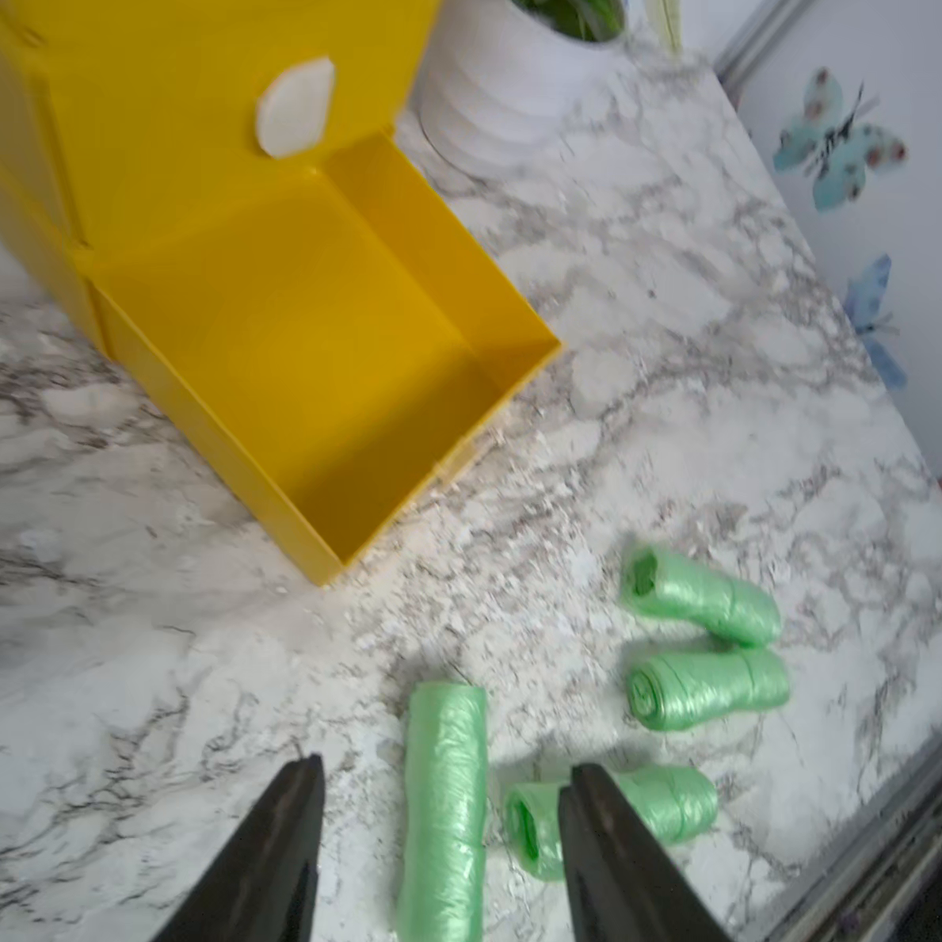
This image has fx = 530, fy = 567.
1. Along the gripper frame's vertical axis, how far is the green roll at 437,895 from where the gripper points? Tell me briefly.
The gripper should go 0.157 metres down.
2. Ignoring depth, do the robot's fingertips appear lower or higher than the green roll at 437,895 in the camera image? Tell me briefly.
The robot's fingertips are higher in the camera image.
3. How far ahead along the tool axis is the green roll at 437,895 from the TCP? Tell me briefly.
About 0.063 metres.
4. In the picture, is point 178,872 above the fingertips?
No.
